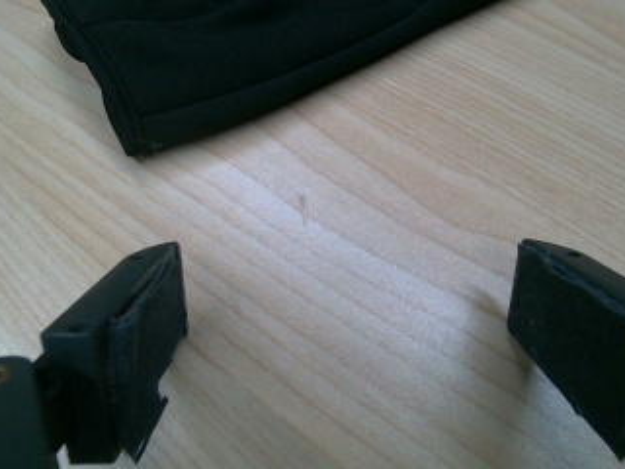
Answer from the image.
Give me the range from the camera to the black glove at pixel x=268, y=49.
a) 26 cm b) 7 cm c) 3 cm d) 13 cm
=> d) 13 cm
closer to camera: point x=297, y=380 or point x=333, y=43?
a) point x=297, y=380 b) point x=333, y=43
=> a) point x=297, y=380
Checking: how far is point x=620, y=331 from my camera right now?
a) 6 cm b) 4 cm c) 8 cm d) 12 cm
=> a) 6 cm
